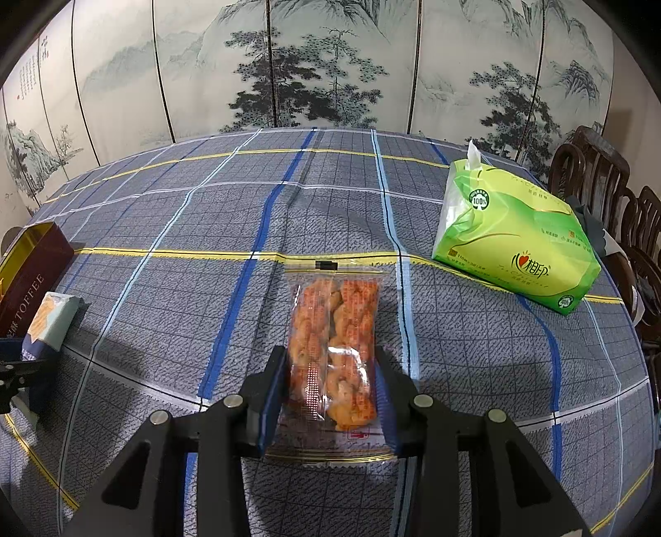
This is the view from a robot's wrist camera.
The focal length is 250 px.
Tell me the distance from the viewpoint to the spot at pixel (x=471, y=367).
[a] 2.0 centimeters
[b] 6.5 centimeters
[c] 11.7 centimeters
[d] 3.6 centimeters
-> c
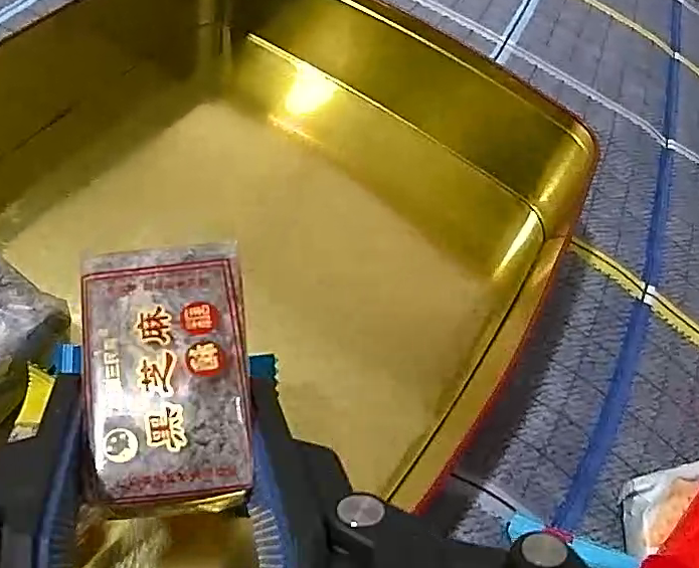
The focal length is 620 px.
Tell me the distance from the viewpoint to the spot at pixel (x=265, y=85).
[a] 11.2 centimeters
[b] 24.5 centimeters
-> b
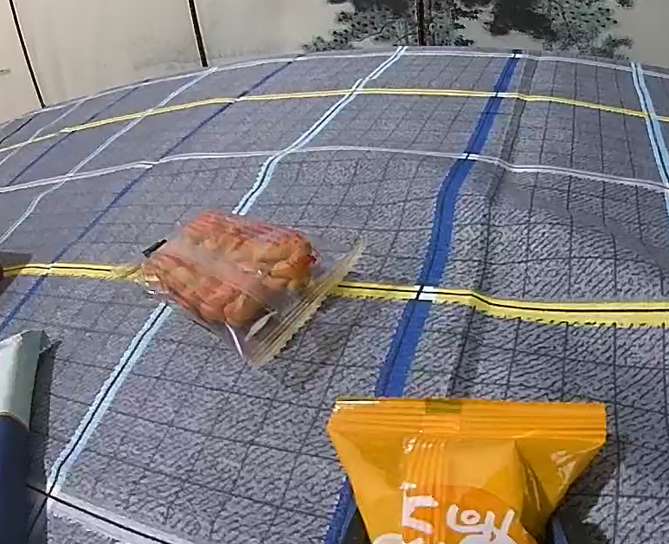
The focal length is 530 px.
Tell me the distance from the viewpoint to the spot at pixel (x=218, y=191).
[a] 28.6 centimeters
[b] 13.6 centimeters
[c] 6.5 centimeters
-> a
